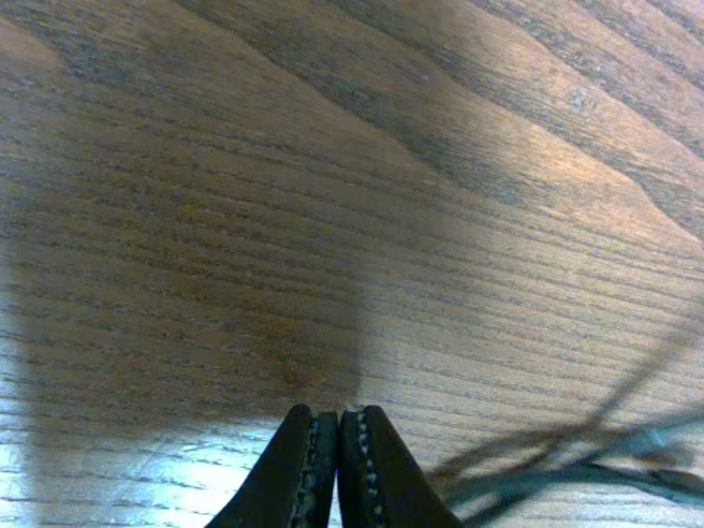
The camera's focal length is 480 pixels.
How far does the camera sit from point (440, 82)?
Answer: about 10.1 centimetres
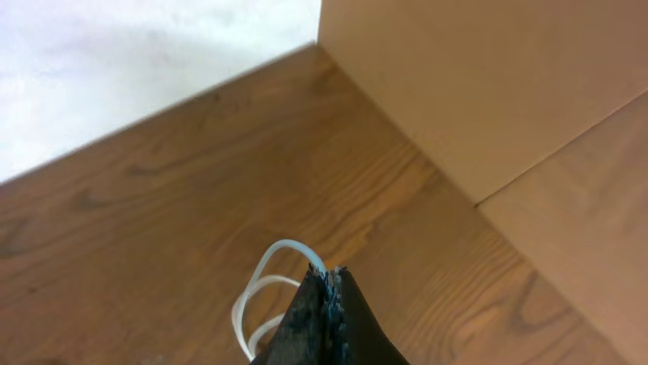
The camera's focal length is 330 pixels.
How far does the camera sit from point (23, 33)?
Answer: about 31.7 centimetres
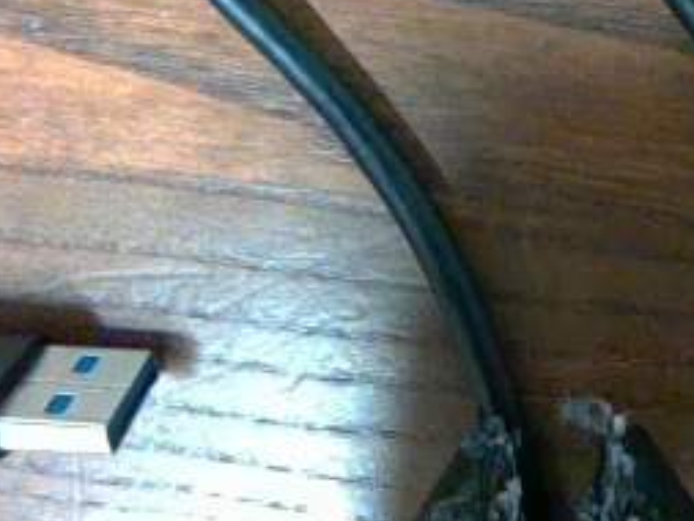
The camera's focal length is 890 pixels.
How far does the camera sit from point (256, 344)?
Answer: about 10.5 centimetres
